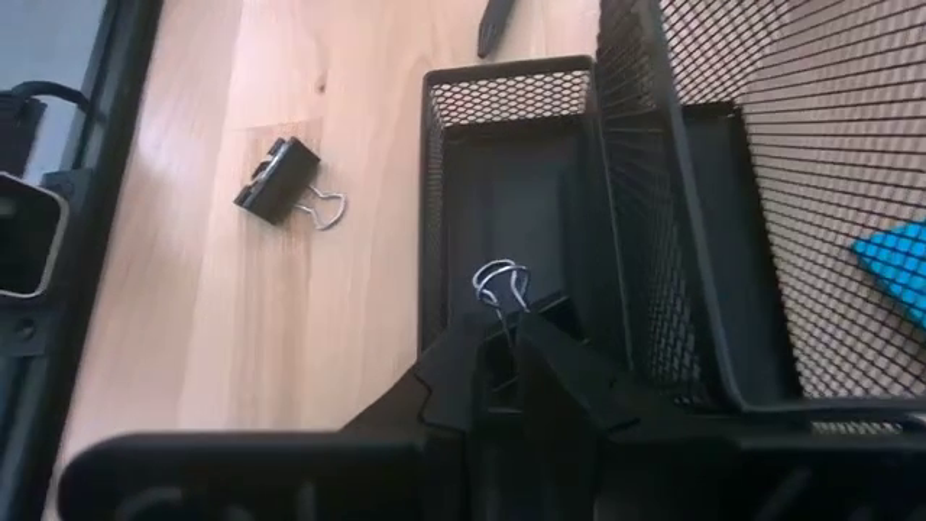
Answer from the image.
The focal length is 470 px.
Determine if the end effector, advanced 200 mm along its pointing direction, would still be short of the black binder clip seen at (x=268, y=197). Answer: no
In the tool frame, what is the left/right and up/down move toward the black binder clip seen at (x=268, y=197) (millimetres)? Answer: left 85 mm and up 16 mm
